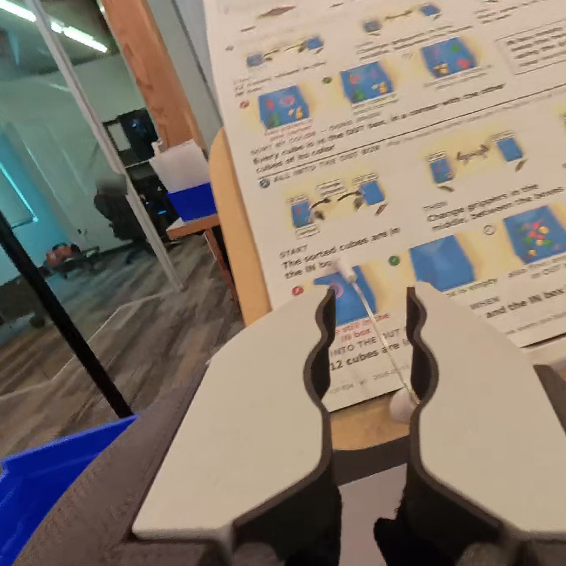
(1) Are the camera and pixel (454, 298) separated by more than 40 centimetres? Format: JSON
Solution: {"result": false}
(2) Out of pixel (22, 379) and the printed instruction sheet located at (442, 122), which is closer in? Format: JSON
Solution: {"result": "printed instruction sheet located at (442, 122)"}
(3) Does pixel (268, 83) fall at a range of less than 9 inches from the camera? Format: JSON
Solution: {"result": false}
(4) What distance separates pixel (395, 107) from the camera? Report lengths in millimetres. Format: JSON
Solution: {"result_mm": 282}
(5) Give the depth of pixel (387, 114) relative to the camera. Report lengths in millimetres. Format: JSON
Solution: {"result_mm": 282}
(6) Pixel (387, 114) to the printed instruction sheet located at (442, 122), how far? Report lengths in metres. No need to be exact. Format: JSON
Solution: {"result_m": 0.04}
